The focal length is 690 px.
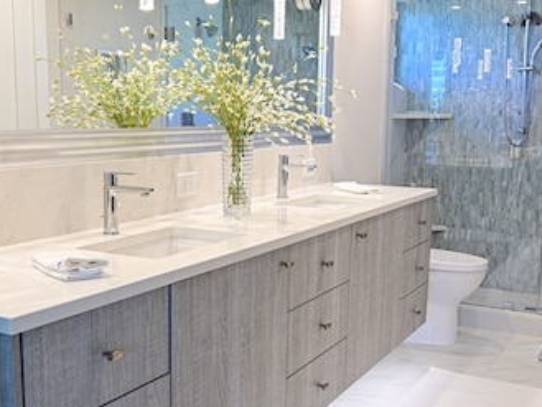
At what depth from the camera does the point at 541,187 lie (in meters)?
4.80

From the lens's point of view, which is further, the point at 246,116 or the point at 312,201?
the point at 312,201

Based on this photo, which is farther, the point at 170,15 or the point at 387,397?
the point at 387,397

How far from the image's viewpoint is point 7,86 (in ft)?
6.04

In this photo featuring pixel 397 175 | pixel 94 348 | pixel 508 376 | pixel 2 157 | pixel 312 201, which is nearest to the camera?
pixel 94 348

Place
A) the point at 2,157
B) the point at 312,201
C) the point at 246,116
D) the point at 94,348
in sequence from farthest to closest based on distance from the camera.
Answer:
the point at 312,201 > the point at 246,116 > the point at 2,157 > the point at 94,348

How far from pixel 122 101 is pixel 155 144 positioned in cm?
21

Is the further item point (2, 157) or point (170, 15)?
point (170, 15)

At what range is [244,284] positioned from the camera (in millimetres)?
1873

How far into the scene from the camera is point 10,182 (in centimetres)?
181

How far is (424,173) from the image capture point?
16.7ft

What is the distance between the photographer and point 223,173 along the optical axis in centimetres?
254

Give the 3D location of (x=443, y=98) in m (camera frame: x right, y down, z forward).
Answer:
(1.18, -0.72, 4.95)

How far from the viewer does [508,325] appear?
446cm

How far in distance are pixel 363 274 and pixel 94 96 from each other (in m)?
1.22

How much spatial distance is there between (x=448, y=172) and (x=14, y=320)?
4223 mm

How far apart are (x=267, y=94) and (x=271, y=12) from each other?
0.76m

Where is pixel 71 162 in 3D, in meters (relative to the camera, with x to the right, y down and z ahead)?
(-0.60, -0.12, 2.04)

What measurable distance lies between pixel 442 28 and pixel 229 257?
357 centimetres

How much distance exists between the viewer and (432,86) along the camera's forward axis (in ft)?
16.2

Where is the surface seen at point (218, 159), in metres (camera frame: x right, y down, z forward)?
(-0.21, -0.18, 2.75)

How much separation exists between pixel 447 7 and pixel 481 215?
4.68ft

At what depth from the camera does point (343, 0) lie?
3.74 meters
